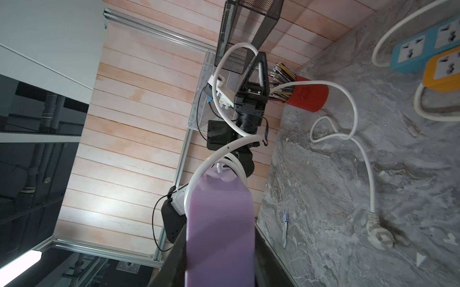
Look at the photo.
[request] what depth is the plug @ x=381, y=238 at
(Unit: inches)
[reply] 11.5 inches.
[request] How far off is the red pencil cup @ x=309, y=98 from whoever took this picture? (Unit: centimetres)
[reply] 51.5 centimetres.
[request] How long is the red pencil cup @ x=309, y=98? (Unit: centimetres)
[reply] 11.1 centimetres.
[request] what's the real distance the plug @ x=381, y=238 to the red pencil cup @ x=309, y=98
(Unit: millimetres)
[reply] 370 millimetres.
